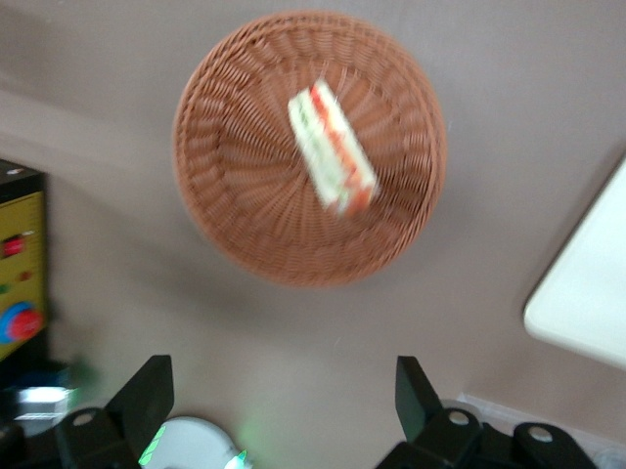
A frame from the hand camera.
Q1. Distance of the spot at pixel (31, 249) from the lens (inches)? Round it.
A1. 20 inches

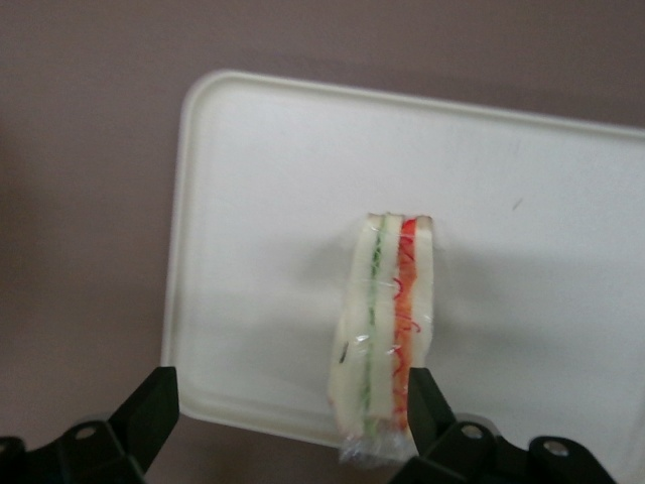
Q2. Distance of the spot at pixel (545, 275) from the lens (inches)? Round it.
A2. 11 inches

